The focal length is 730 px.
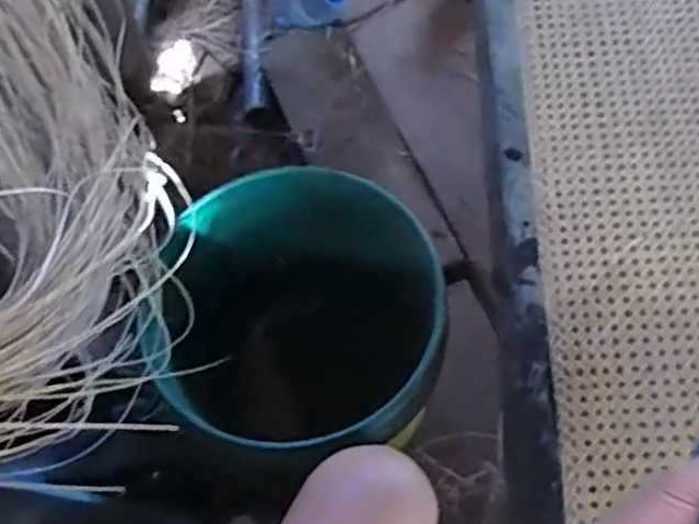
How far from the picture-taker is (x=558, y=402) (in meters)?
0.59

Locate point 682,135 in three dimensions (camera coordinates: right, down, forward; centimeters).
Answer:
(32.8, -12.2, 69.5)

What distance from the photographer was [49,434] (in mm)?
584

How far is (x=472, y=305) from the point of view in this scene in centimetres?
101.3

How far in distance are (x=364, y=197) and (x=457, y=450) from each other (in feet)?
1.20

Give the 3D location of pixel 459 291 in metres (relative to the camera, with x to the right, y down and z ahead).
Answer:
(0.160, 0.045, 1.007)

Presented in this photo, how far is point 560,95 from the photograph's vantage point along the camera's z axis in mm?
732

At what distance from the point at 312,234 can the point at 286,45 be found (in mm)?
594

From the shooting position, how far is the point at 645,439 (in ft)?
1.88

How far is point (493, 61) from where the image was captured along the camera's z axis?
753 mm

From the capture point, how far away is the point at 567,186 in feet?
2.25

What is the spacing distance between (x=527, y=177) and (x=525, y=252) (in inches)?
3.14

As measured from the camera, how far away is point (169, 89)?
4.309 feet

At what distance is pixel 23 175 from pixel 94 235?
72mm

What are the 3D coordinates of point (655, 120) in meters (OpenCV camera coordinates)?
(0.306, -0.137, 0.707)

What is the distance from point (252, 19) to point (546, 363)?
0.97 m

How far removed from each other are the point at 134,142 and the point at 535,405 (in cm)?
44.8

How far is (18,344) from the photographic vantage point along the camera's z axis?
55.4 centimetres
